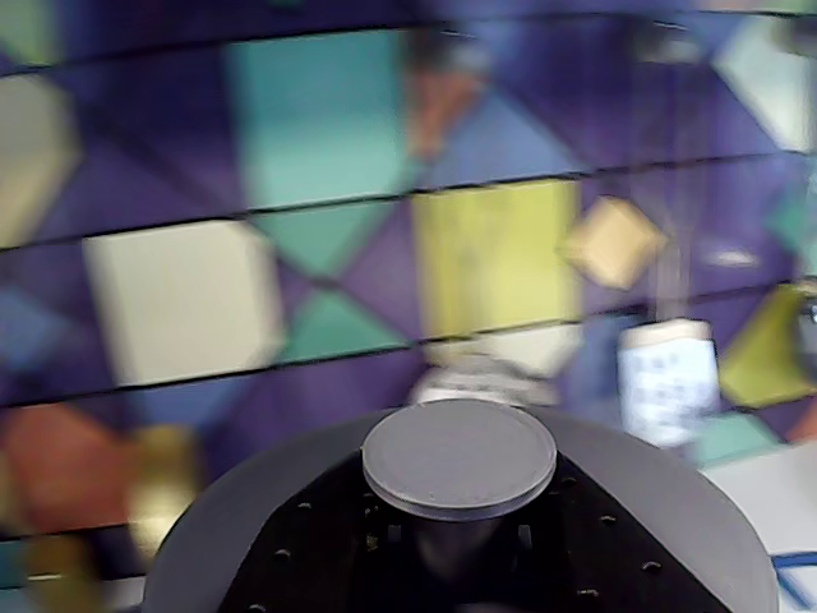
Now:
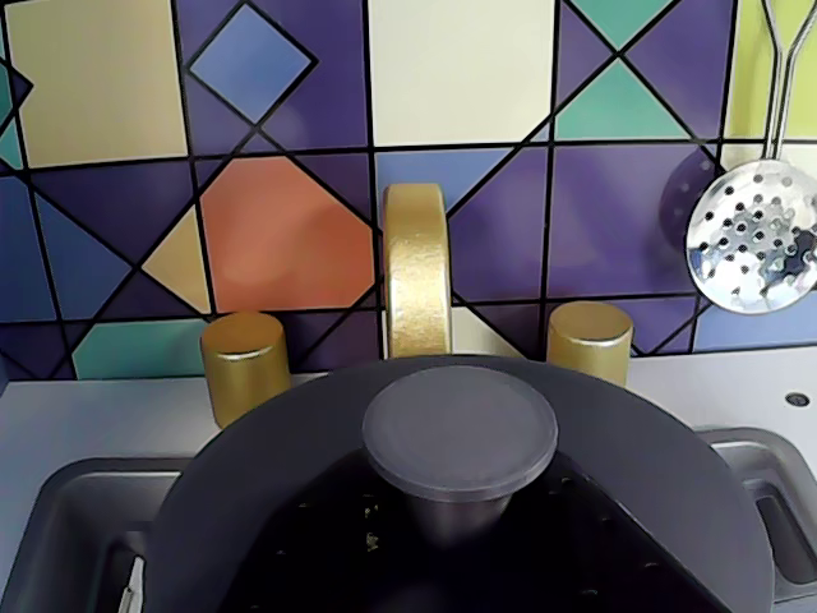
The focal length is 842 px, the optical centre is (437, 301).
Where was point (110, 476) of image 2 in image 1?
out of view
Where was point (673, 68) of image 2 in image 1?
[371, 289]
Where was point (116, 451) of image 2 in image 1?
out of view
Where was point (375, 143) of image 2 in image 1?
[123, 384]
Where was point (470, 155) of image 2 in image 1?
[207, 384]
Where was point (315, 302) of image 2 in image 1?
[91, 523]
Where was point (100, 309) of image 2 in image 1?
out of view
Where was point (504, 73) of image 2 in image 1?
[225, 313]
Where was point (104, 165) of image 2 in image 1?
out of view
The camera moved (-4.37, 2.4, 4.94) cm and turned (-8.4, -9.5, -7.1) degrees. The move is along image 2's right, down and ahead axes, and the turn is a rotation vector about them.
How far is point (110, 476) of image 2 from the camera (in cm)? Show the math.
Match in image 1: out of view, so can't triangulate
Depth by eye ≈ 25.3 cm
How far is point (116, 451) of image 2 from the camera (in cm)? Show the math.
Match in image 1: out of view, so can't triangulate
Depth by eye ≈ 26.7 cm
